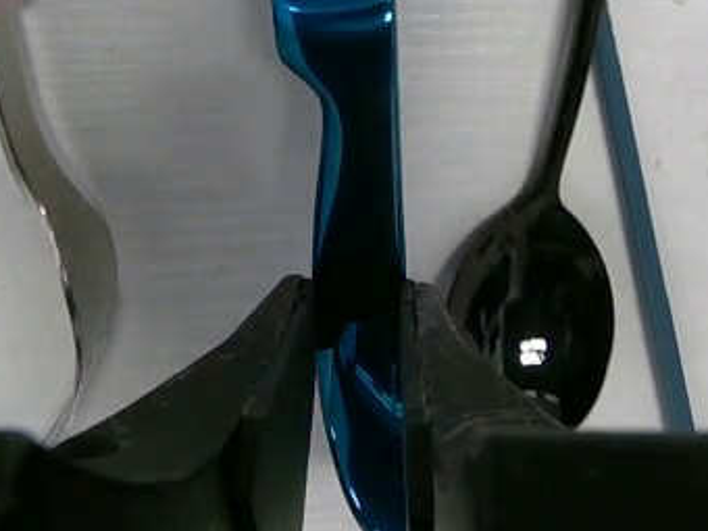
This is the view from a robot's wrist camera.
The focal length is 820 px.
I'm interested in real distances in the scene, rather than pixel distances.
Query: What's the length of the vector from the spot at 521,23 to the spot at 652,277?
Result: About 6.9 cm.
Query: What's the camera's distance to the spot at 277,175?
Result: Looks like 15.7 cm.
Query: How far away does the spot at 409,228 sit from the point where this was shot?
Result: Somewhere near 16.8 cm.
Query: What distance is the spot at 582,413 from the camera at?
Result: Approximately 17.8 cm.
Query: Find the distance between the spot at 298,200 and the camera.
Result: Maybe 16.1 cm.
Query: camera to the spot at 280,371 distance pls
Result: That's 10.1 cm.
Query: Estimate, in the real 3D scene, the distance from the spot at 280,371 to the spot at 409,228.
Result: Looks like 7.3 cm.
